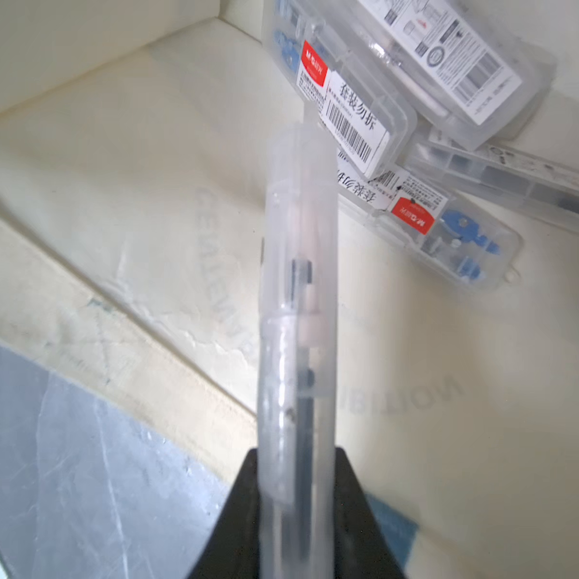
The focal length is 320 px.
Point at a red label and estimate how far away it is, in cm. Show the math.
Location: (415, 215)
Edge pixels: (396, 203), (431, 226)
Apparent size = √((431 − 396)² + (226 − 203)²) = 42 px
Real size ≈ 2.2 cm
Depth = focal length × real size / apparent size = 320 × 2.2 / 42 = 16.8 cm
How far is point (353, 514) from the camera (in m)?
0.069
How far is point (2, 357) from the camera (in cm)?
22.7
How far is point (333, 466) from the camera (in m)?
0.077
